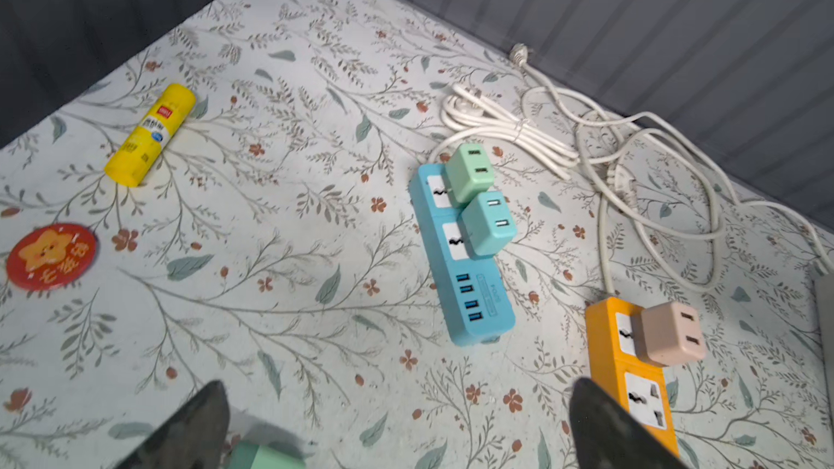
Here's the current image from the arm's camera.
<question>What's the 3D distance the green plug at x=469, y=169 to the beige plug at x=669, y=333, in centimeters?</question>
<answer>20.2 cm.</answer>
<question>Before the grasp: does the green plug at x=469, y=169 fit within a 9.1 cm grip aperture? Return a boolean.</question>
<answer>True</answer>
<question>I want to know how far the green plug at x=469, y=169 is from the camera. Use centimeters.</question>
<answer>31.9 cm.</answer>
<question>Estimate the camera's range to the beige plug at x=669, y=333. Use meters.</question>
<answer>0.298 m.</answer>
